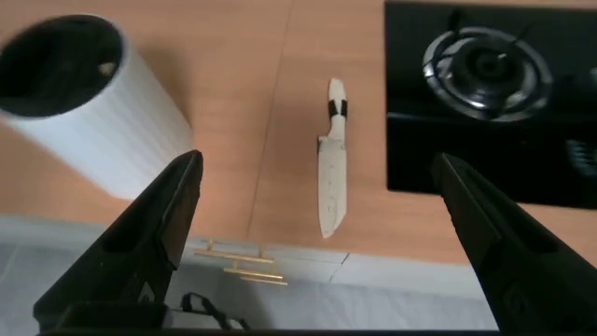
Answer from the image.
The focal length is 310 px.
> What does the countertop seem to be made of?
Wood or wood laminate
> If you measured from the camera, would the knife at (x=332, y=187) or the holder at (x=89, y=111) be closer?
holder
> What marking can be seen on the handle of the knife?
The handle has a dark band across it.
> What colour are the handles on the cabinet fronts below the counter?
Gold
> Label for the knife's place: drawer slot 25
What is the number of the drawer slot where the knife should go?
The knife should go in drawer slot 25.
